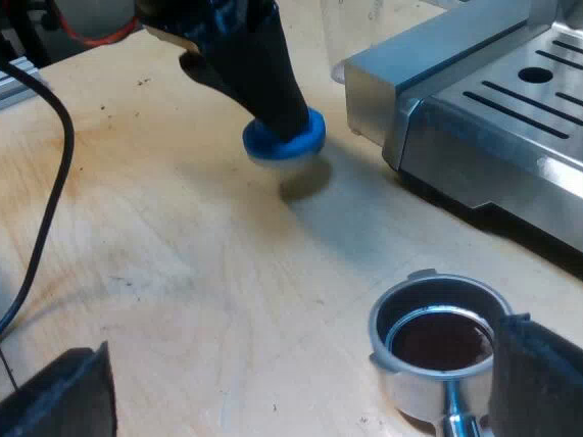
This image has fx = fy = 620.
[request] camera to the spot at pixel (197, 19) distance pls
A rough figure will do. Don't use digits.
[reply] eleven inches
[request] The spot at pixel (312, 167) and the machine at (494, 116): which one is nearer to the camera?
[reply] the machine at (494, 116)
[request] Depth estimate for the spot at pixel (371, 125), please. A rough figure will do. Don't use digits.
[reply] seventeen inches
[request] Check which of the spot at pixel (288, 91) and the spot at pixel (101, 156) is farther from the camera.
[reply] the spot at pixel (101, 156)
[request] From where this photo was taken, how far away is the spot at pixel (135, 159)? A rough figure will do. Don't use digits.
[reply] eighteen inches
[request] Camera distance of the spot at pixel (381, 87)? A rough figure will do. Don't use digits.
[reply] fifteen inches
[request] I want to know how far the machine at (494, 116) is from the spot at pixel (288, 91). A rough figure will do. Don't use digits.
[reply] four inches
